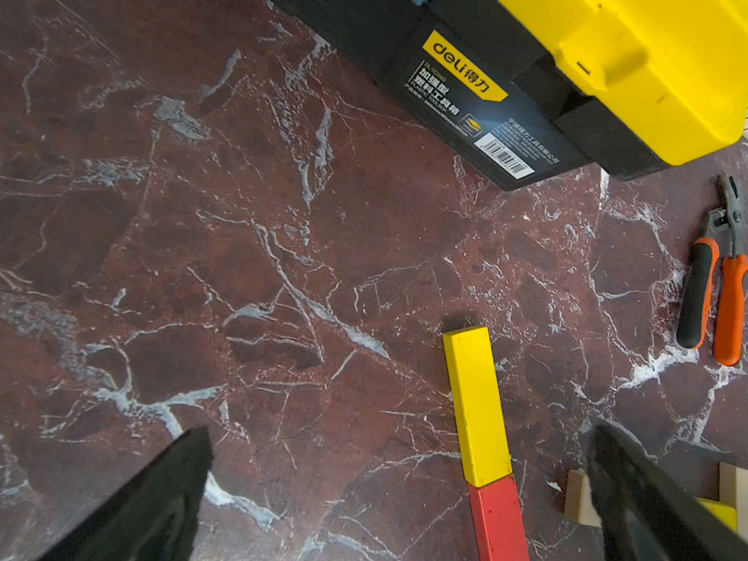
Q: how far are the fingertips from the joined yellow bar at <481, 428>? (in centimetres) Answer in JSON.
Answer:
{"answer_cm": 18.5}
Please report the distance between the lens and the toolbox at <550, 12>. (in centimetres) Answer in JSON.
Answer:
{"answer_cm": 15.7}
In the left-right direction, how far is the toolbox from the fingers? (in centimetres) Answer in JSON. Positive means right.
Answer:
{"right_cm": 6.2}
Find the gripper-frame vertical offset from the pointing axis to the toolbox. (in centimetres) Answer in JSON. Positive means up.
Answer:
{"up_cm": 8.9}
